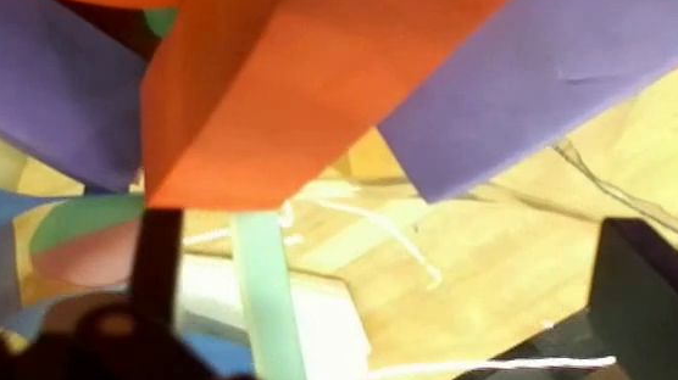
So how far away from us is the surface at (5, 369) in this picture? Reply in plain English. The camera is 4.2 inches from the surface at (5, 369).
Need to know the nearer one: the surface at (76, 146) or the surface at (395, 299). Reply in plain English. The surface at (76, 146), by the look of it.
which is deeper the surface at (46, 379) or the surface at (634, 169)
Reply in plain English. The surface at (634, 169), by depth.
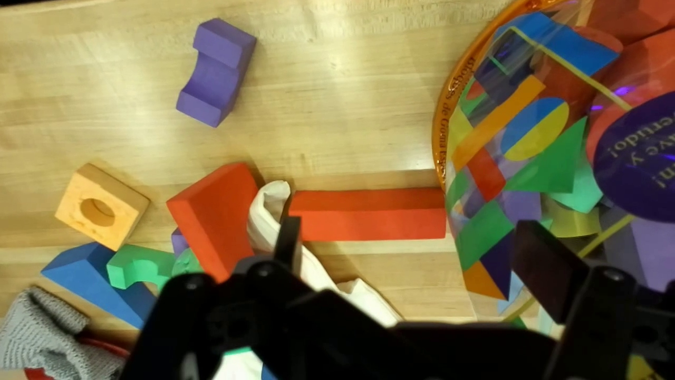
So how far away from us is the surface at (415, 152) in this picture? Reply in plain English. The camera is 14.5 inches from the surface at (415, 152).
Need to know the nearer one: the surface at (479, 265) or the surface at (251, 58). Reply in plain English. The surface at (479, 265), by the look of it.
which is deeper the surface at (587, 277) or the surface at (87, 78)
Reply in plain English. The surface at (87, 78), by depth.
